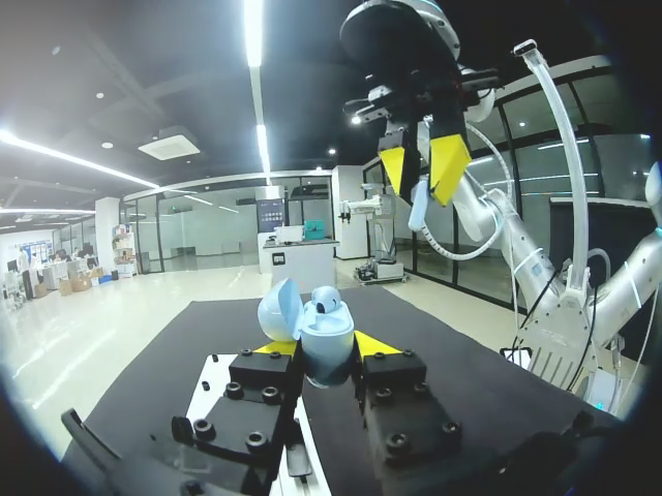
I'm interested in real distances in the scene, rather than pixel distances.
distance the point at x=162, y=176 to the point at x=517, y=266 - 6.0 m.
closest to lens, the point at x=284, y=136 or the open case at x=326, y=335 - The open case at x=326, y=335.
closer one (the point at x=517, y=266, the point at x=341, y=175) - The point at x=517, y=266.
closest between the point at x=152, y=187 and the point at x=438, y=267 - The point at x=438, y=267.
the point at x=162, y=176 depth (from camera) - 3.8 m.
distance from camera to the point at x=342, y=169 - 4.6 m.
